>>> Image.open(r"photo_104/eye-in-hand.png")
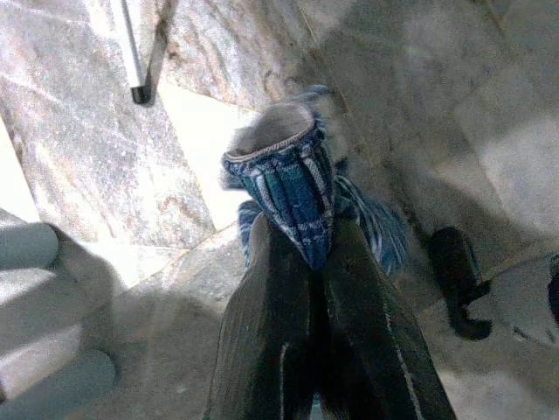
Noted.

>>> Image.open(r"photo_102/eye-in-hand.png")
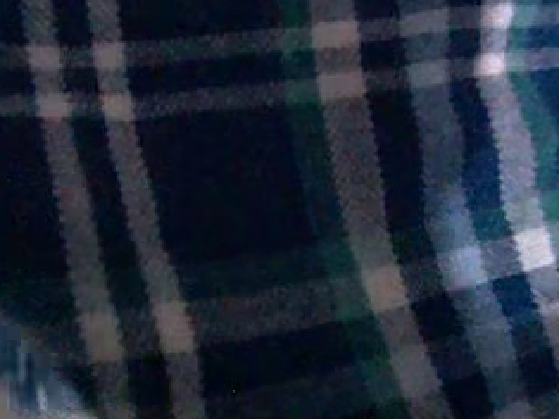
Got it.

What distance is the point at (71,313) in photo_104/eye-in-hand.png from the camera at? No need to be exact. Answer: approximately 26 inches
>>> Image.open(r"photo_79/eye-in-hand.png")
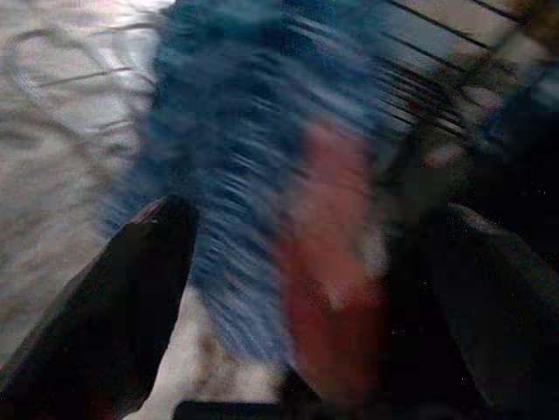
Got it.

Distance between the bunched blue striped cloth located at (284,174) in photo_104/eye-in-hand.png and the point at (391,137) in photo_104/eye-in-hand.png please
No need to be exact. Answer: approximately 24 inches
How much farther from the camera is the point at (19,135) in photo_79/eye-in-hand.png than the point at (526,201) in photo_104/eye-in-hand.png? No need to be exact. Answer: 12 inches
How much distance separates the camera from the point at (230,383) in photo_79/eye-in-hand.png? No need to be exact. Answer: approximately 28 inches
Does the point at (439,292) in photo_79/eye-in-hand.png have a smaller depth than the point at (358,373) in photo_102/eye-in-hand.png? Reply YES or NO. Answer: NO
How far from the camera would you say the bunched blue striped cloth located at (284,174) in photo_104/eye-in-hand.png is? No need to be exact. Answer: approximately 3 inches
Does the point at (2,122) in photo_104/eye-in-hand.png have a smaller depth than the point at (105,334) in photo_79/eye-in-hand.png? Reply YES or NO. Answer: NO
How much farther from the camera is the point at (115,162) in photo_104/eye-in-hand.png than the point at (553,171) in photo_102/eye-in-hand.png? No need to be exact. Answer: 24 inches
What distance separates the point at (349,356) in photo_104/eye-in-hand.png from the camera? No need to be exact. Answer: approximately 2 inches
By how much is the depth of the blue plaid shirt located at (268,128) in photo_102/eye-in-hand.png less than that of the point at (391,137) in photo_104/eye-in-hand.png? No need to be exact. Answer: 23 inches
